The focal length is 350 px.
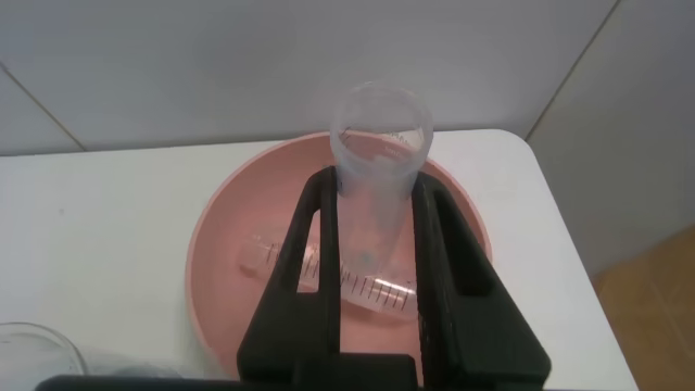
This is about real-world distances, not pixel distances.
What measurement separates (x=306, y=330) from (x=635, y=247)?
0.776 metres

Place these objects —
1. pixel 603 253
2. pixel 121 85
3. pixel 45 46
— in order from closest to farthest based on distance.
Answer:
pixel 45 46, pixel 121 85, pixel 603 253

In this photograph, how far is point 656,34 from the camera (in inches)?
9.56

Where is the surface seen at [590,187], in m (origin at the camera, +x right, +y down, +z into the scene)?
(0.295, -0.014, 0.421)

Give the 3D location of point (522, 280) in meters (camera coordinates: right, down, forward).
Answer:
(0.122, 0.056, 0.241)

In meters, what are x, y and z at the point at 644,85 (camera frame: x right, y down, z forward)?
(0.243, -0.093, 0.283)

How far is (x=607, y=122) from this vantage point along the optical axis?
0.320 meters

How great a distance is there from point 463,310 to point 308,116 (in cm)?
24.0

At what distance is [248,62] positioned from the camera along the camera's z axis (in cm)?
24.2

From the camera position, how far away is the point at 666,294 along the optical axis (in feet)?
2.371

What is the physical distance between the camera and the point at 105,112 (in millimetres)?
271

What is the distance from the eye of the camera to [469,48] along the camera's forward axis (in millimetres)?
244

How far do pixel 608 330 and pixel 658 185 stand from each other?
31.6 centimetres

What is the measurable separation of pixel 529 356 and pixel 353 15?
212mm

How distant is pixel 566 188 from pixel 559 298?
0.234 metres

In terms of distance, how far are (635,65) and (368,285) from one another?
0.870ft

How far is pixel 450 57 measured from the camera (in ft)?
0.817

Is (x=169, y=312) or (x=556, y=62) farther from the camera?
(x=556, y=62)

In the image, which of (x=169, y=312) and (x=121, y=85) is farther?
(x=121, y=85)

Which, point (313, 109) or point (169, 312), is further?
point (313, 109)

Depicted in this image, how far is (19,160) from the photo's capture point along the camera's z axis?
0.296 m

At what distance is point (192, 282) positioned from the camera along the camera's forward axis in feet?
0.539

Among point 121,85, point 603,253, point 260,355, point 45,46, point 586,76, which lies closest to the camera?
point 260,355
